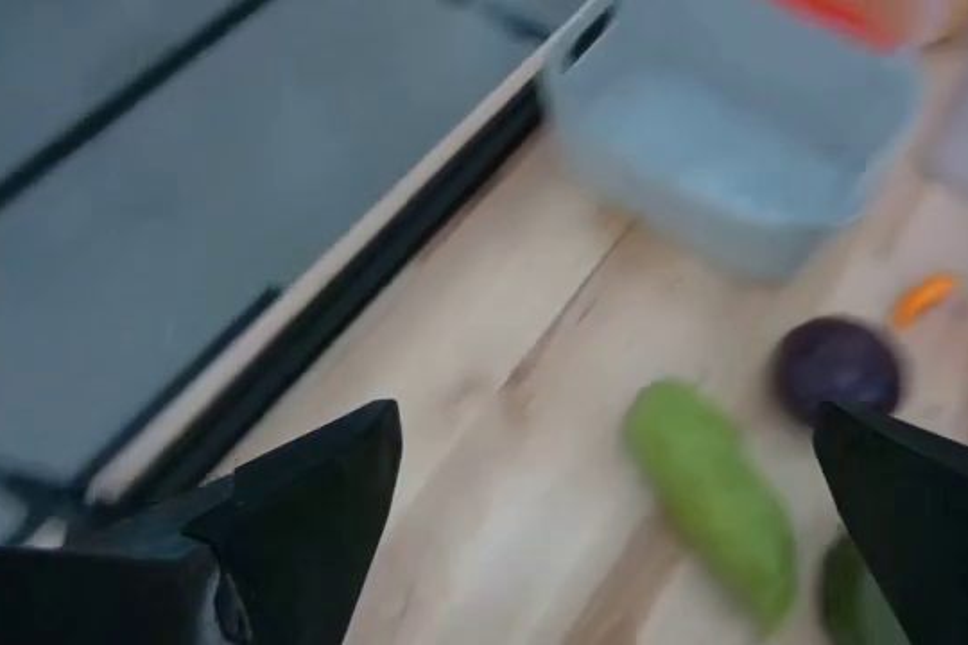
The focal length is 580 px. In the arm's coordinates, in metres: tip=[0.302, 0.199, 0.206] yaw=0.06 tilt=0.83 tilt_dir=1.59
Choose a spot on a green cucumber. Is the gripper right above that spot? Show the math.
Green cucumber: pixel (712, 502)
Where the gripper would land: (559, 554)
Gap right in the picture ~ 0.069 m
Gap up in the picture ~ 0.019 m
Picture right, in the arm's axes = (cos(yaw), sin(yaw)) = (cos(0.06), sin(0.06)) = (0.998, 0.060)
Picture up, in the arm's axes = (-sin(yaw), cos(yaw)) = (-0.060, 0.998)
Move = gap right * picture right + gap up * picture up = 0.069 * (0.998, 0.060) + 0.019 * (-0.060, 0.998) = (0.068, 0.023) m
Target = tip + move = (0.302, 0.199) + (0.068, 0.023) = (0.370, 0.222) m
Length of the move = sqrt(0.068**2 + 0.023**2) = 0.072 m
Lined up (within 0.02 m)? 0.072 >= 0.02, so no
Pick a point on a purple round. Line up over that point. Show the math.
Purple round: pixel (838, 364)
Where the gripper would land: (559, 554)
Gap right in the picture ~ 0.137 m
Gap up in the picture ~ 0.084 m
Picture right, in the arm's axes = (cos(yaw), sin(yaw)) = (cos(0.06), sin(0.06)) = (0.998, 0.060)
Picture up, in the arm's axes = (-sin(yaw), cos(yaw)) = (-0.060, 0.998)
Move = gap right * picture right + gap up * picture up = 0.137 * (0.998, 0.060) + 0.084 * (-0.060, 0.998) = (0.132, 0.092) m
Target = tip + move = (0.302, 0.199) + (0.132, 0.092) = (0.434, 0.291) m
Length of the move = sqrt(0.132**2 + 0.092**2) = 0.161 m
Lined up before moving (within 0.02 m)? 0.161 >= 0.02, so no
